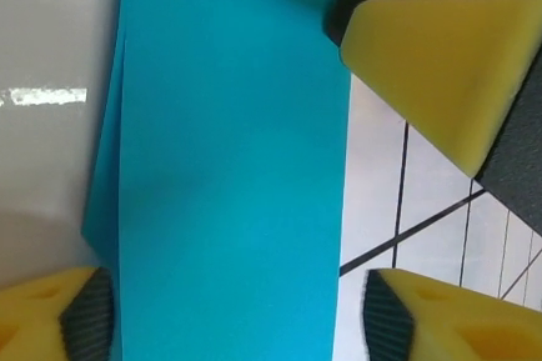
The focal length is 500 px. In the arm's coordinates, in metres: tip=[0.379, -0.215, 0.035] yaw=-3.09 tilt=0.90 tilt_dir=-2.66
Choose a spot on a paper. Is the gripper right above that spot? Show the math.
Paper: pixel (234, 120)
Going straight down, the gripper lands at: (154, 255)
Error right in the image: about 0.026 m
Error up in the image: about 0.027 m
Image right, in the arm's axes = (cos(yaw), sin(yaw)) = (cos(-3.09), sin(-3.09)) = (-0.999, -0.052)
Image up, in the arm's axes = (-sin(yaw), cos(yaw)) = (0.052, -0.999)
Move = error right * image right + error up * image up = 0.026 * (-0.999, -0.052) + 0.027 * (0.052, -0.999) = (-0.025, -0.028) m
New position = tip + move = (0.379, -0.215) + (-0.025, -0.028) = (0.354, -0.243) m
Length of the move = sqrt((-0.025)^2 + (-0.028)^2) = 0.038 m
Lined up (within 0.02 m)? 0.038 >= 0.02, so no
